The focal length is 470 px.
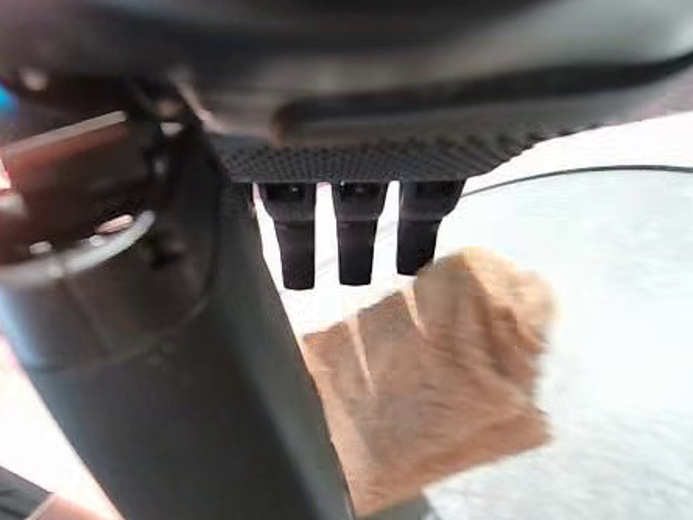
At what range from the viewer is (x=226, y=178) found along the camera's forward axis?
2.72 inches

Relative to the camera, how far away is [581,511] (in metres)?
0.466

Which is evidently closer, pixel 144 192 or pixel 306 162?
pixel 144 192

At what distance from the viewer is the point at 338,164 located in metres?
0.074

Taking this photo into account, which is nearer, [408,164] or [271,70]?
[271,70]

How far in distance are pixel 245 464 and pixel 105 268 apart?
0.119 feet

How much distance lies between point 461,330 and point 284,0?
0.137m

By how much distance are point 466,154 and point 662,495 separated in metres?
0.523

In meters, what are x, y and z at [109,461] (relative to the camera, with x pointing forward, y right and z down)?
(0.060, -0.032, 0.027)

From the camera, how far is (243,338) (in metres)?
0.064

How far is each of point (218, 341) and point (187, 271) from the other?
0.43 inches

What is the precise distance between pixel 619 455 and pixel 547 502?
3.45 inches

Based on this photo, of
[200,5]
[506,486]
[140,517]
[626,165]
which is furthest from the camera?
[626,165]

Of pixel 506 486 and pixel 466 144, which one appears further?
pixel 506 486

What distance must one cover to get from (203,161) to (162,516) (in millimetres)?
52

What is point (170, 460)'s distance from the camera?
0.061 meters

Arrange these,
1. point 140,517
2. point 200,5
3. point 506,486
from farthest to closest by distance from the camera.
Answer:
1. point 506,486
2. point 140,517
3. point 200,5

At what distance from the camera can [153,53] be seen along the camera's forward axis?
0.156 feet

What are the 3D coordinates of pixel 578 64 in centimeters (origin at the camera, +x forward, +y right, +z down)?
(5.3, 2.4, -2.0)

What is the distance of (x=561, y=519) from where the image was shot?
467 millimetres

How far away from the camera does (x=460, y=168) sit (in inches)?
3.03

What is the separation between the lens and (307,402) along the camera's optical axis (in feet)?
0.265

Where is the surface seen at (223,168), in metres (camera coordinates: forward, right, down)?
(0.069, -0.018, -0.013)
